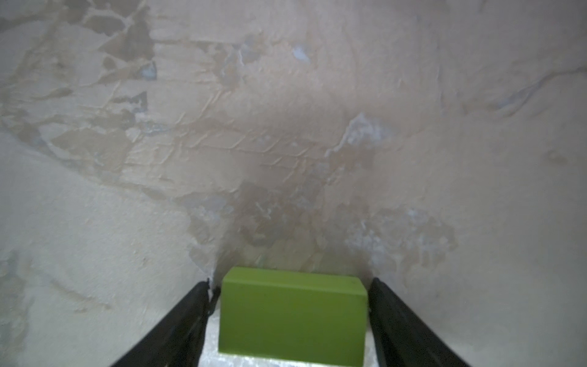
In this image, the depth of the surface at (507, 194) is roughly 95 millimeters.
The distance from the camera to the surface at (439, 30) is 97 millimeters.
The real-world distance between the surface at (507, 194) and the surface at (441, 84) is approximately 56 millimeters.
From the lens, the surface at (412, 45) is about 97 millimeters away.
